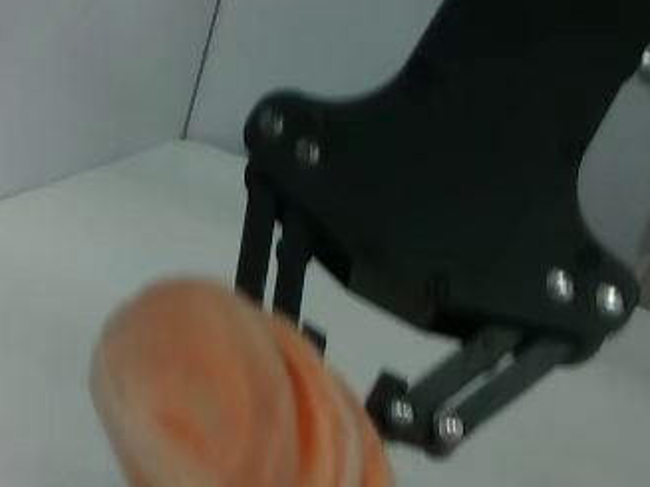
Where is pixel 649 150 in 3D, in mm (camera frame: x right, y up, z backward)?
(223, 64, -867)

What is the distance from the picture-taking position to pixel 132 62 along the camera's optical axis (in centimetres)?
76.2

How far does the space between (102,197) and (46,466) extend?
30.2 centimetres

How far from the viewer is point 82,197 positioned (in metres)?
0.719

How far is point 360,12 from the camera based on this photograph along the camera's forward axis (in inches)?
32.45

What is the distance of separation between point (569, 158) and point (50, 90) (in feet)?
1.586

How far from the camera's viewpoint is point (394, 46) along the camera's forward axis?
32.43 inches

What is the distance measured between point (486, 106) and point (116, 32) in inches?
20.26

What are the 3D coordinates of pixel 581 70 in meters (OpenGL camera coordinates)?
(0.051, 0.035, -0.251)

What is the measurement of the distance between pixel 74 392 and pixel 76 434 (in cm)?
3.3

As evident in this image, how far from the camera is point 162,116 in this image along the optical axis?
83.3 centimetres

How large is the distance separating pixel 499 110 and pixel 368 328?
1.355ft

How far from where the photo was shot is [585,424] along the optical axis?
61.7cm

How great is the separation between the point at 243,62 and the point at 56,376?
1.297 feet

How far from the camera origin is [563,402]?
2.084 feet

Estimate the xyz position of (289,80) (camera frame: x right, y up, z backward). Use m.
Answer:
(-0.025, 0.114, -0.853)

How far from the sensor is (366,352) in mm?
624

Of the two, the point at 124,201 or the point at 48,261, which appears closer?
the point at 48,261

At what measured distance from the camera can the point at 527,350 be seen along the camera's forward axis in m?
0.249
